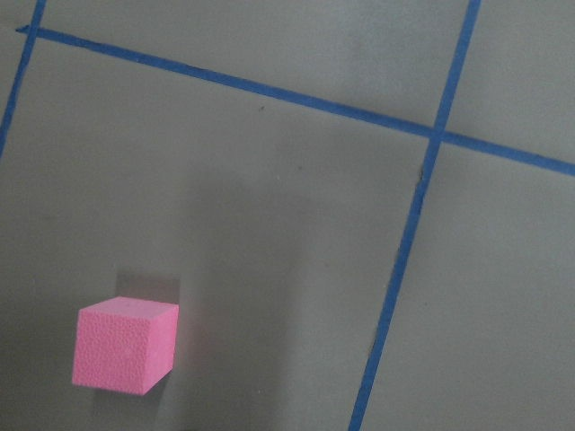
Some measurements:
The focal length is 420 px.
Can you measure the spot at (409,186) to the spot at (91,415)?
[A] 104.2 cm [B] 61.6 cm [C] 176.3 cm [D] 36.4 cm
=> [D] 36.4 cm
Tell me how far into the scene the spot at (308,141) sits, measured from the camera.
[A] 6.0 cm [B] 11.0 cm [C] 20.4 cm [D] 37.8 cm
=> [D] 37.8 cm
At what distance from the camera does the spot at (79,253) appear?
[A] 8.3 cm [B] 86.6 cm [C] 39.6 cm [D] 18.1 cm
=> [C] 39.6 cm
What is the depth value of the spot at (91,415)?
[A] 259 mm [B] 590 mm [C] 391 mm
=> [C] 391 mm
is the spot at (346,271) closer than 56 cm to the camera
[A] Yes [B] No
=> [A] Yes
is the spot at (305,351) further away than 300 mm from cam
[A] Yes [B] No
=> [A] Yes
